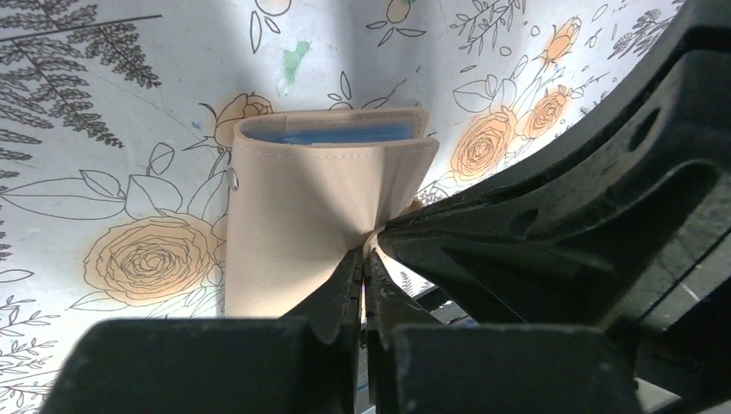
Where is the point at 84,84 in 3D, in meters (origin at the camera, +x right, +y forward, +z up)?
(-0.065, 0.084, 0.029)

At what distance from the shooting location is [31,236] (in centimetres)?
9.9

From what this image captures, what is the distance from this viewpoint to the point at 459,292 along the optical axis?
131 millimetres

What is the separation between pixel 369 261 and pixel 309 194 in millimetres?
32

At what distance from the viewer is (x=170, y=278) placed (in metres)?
0.132

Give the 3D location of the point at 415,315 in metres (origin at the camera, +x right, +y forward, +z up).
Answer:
(0.011, 0.084, -0.024)

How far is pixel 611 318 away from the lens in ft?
0.263

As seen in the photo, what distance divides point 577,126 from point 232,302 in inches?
5.25

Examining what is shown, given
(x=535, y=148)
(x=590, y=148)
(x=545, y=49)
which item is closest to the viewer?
(x=590, y=148)

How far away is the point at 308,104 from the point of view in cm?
11.7

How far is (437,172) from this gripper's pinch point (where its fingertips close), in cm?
5.6

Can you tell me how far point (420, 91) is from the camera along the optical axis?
0.137m

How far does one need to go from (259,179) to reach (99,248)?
5.3 cm

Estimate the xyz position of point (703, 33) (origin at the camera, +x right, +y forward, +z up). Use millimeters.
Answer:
(55, 60, 29)

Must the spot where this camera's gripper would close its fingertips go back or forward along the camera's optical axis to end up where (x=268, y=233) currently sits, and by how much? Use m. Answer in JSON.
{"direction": "back", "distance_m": 0.024}

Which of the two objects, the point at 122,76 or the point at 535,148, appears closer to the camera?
the point at 122,76

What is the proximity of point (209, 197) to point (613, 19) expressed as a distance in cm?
19.1

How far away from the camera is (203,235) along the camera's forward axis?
0.128m

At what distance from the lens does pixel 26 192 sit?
3.61 inches

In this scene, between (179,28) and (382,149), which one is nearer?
(179,28)

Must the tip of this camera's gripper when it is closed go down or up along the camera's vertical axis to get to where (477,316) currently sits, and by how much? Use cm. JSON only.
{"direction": "down", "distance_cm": 1.8}

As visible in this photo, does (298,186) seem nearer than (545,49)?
Yes

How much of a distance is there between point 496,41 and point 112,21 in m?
0.124

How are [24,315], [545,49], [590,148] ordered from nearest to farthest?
[590,148] → [24,315] → [545,49]

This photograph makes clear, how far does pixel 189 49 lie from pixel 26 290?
86mm

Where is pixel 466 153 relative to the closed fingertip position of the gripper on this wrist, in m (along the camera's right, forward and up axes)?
(0.049, 0.027, 0.046)

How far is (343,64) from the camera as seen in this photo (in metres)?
0.114
